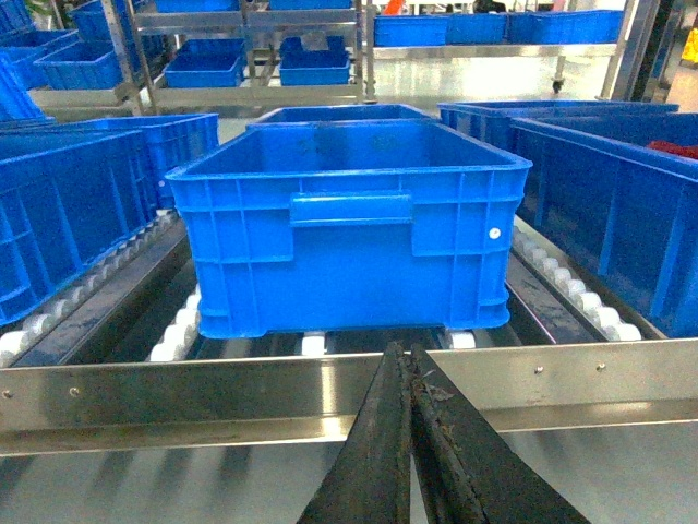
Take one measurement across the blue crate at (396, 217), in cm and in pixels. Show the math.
Physical size ≈ 29.2 cm
Edge pixels: (186, 226), (513, 213)
Apparent size = √((513 - 186)² + (226 - 213)²) = 327 px
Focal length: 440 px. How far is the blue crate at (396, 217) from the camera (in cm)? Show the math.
Distance from the camera = focal length × physical size / apparent size = 440 × 29.2 / 327 = 39.3 cm
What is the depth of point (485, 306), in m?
0.43
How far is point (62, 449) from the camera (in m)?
0.39
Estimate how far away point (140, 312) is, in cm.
54.3
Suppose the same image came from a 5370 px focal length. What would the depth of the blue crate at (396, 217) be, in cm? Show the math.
Distance from the camera = focal length × physical size / apparent size = 5370 × 29.2 / 327 = 479.5 cm
